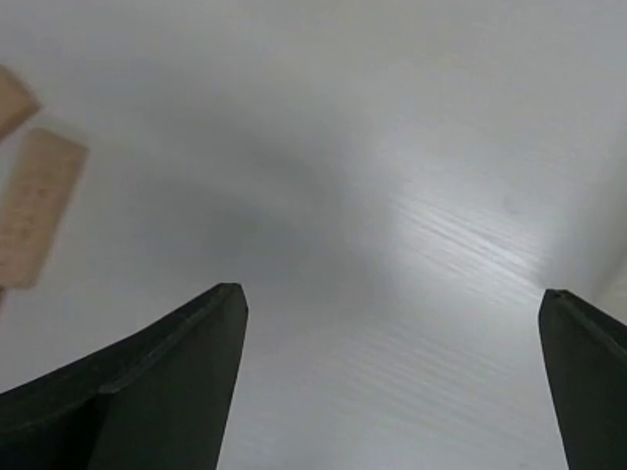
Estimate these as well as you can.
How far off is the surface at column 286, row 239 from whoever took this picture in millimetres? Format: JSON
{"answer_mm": 325}
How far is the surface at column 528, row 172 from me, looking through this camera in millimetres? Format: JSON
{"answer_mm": 318}
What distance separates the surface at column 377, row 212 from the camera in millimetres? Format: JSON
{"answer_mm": 323}
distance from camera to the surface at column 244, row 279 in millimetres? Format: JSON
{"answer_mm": 327}
